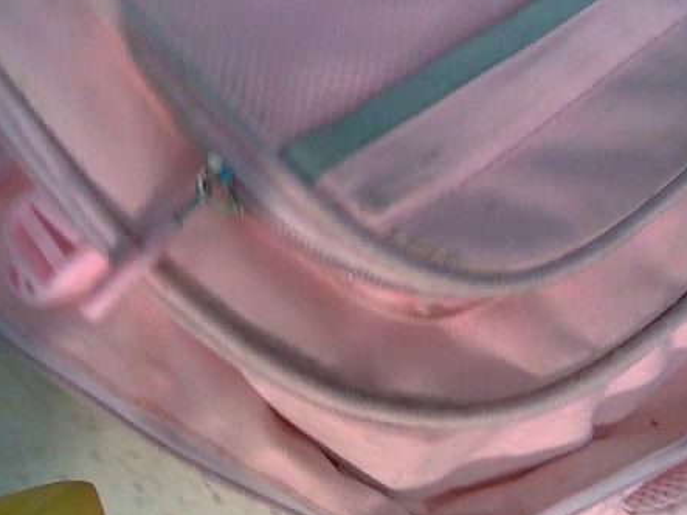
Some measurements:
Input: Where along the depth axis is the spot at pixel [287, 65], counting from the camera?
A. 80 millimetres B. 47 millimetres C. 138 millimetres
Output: C.
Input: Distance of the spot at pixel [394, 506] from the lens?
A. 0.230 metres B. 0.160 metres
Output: B.
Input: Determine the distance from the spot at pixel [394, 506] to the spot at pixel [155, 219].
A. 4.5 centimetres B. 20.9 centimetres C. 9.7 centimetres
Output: C.
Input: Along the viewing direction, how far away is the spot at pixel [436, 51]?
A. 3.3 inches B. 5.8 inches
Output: B.
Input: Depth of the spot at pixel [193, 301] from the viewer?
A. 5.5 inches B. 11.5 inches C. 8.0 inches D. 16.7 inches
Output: A.
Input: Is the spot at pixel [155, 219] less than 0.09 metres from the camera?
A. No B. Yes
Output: A.
